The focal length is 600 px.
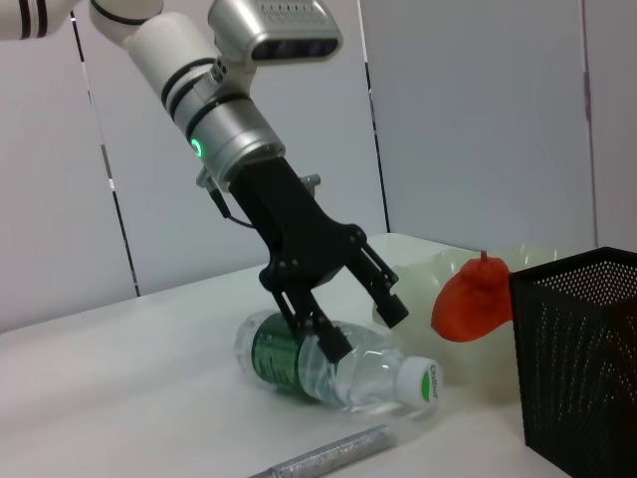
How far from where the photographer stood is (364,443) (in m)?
0.383

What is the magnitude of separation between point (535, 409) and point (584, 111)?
1.198 feet

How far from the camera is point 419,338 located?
46.7 cm

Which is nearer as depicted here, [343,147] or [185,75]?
[185,75]

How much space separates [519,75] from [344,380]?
425mm

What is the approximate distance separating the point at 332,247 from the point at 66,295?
582 millimetres

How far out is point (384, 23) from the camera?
874 mm

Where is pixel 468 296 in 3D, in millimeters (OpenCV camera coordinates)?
(116, 45, 491)

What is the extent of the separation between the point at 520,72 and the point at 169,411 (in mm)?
500

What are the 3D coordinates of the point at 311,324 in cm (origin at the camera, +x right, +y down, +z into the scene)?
(-0.8, 5.0, 36.2)

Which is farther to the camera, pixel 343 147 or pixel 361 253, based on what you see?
pixel 343 147

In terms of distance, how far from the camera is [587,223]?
0.634 metres

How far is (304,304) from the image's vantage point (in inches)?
14.32

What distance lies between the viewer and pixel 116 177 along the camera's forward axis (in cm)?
83.6

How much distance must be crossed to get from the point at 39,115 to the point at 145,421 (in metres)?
0.492

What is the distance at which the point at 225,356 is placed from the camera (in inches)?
23.05

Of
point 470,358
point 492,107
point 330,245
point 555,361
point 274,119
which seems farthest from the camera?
point 274,119

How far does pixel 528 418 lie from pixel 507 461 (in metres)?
0.028

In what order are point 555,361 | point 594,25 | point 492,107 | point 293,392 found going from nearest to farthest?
point 555,361, point 293,392, point 594,25, point 492,107

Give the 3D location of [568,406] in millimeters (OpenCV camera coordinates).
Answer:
(129, 88, 323)

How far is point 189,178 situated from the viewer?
873mm

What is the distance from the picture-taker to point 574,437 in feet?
1.066

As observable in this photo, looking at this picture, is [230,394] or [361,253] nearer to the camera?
[361,253]
